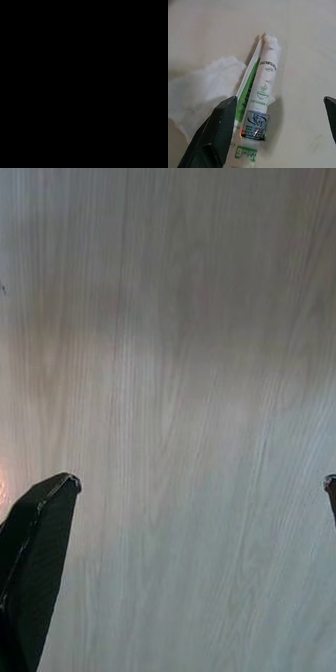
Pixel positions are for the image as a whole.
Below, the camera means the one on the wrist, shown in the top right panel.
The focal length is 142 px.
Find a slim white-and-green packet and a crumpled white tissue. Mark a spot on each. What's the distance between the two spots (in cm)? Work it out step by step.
Slim white-and-green packet: at (262, 91), depth ≈ 13.0 cm
Crumpled white tissue: at (196, 94), depth ≈ 11.1 cm
Offset across the image ≈ 5.1 cm
Depth offset = 13.0 − 11.1 = 1.9 cm
Total distance = √(offset across the image² + depth offset²) = √(5.1² + 1.9²) = 5.4 cm
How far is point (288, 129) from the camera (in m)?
0.144
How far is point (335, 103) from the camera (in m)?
0.094
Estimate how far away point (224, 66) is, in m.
0.133
